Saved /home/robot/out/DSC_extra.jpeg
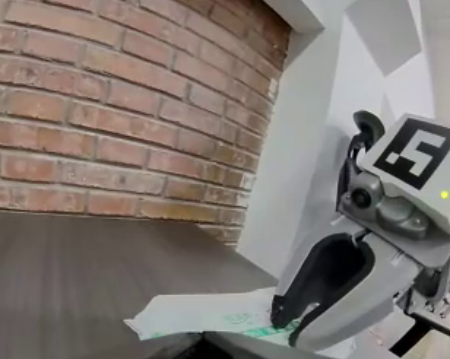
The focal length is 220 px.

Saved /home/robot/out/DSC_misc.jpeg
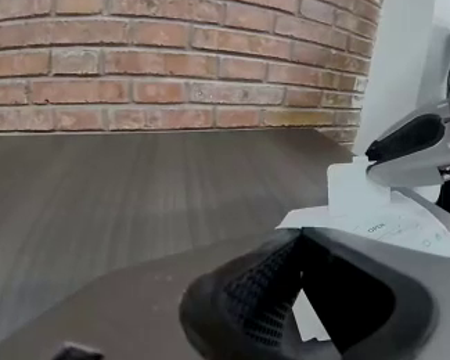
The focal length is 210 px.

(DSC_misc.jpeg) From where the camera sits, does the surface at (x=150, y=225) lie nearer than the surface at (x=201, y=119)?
Yes.

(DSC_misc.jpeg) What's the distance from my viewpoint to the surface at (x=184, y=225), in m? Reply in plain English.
It's about 0.256 metres away.

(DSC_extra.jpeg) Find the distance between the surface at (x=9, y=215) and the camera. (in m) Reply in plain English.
I'd estimate 0.296 metres.

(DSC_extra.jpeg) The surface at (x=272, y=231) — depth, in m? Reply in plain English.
The camera is 0.640 metres from the surface at (x=272, y=231).

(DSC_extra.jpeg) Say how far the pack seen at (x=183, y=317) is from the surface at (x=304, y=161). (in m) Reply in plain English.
Best guess: 0.549 metres.

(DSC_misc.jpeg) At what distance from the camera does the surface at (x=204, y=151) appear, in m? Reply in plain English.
0.414 metres, roughly.

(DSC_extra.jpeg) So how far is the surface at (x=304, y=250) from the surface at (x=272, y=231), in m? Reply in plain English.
Approximately 0.468 metres.

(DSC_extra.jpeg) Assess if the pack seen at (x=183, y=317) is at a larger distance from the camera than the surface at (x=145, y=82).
No.

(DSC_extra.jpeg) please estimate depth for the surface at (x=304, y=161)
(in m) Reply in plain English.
Depth: 0.607 metres.

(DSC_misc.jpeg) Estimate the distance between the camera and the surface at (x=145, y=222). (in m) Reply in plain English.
It's 0.259 metres away.

